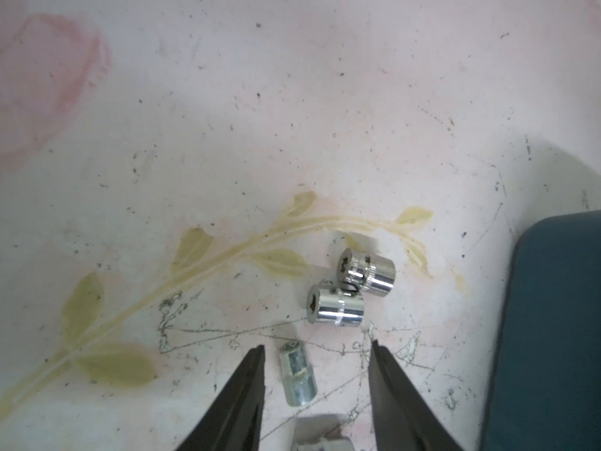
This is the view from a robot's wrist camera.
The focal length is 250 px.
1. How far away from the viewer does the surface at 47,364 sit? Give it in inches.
4.2
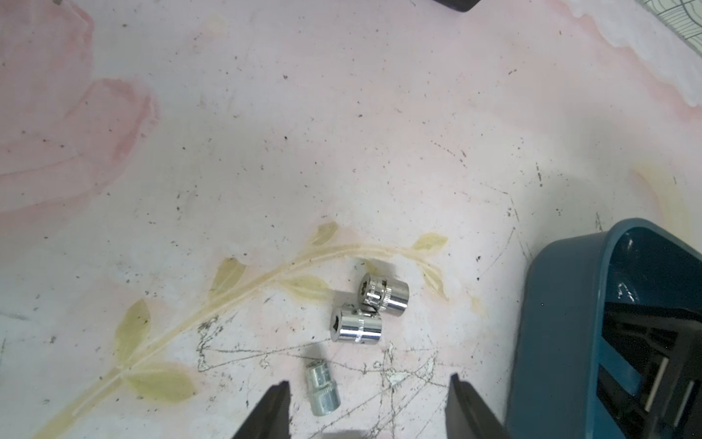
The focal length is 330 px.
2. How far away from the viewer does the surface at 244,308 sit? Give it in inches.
7.0
